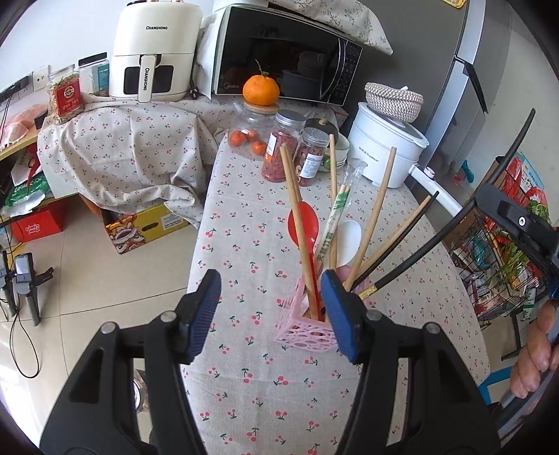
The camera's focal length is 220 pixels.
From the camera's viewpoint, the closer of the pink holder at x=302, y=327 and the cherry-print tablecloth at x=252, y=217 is the pink holder.
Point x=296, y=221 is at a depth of one hundred seventy-three millimetres.
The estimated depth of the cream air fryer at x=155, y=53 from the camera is three hundred thirty-seven millimetres.
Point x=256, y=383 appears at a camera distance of one hundred ninety-four millimetres.
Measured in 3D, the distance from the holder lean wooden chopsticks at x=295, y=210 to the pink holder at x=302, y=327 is one hundred eleven millimetres.
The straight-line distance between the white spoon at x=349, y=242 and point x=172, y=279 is five hundred fifty millimetres.
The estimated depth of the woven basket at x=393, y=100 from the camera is four hundred twenty-seven millimetres.
